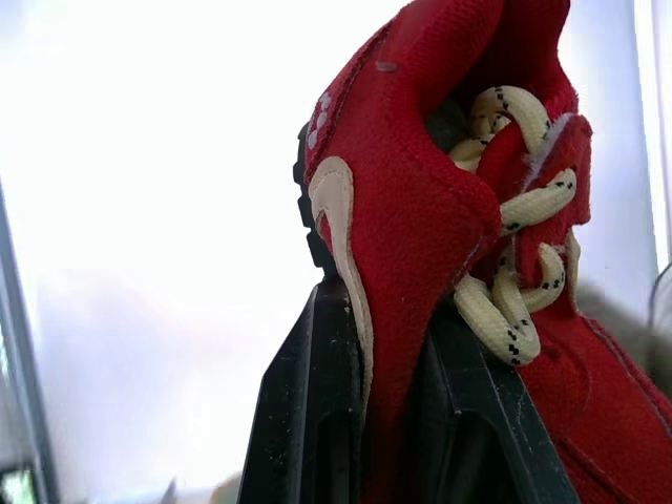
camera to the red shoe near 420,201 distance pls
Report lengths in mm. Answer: approx. 63 mm
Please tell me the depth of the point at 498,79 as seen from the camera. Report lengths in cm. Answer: approx. 8.2 cm
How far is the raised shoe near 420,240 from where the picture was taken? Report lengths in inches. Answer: approx. 2.5 in
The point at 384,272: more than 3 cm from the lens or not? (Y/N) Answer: Y
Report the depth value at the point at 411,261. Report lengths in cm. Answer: approx. 6.5 cm
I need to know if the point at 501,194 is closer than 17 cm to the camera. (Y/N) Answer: Y
